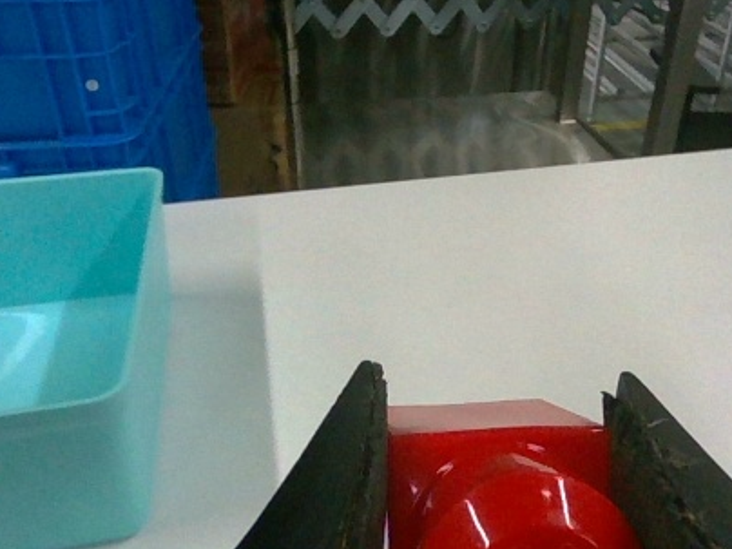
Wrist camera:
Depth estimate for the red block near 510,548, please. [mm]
74
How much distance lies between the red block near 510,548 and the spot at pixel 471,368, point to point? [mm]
426
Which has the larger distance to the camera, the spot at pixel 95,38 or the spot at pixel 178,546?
spot at pixel 95,38
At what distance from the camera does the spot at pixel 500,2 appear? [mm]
1608
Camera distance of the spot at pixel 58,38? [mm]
646
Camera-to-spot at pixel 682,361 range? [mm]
502
